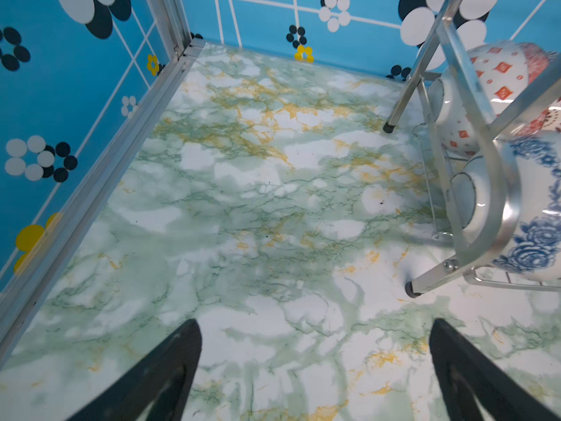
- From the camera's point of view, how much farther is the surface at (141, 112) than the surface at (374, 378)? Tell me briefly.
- It's 7.4 inches deeper.
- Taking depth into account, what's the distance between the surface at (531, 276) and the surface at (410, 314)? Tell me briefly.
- It's about 4.3 inches.
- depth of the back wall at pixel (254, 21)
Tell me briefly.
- Maybe 16.6 inches.
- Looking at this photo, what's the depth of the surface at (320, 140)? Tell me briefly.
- Close to 13.4 inches.
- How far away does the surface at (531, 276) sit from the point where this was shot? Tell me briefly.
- Roughly 6.5 inches from the viewpoint.
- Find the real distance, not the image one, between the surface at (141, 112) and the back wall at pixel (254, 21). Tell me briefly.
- Just about 9.7 inches.
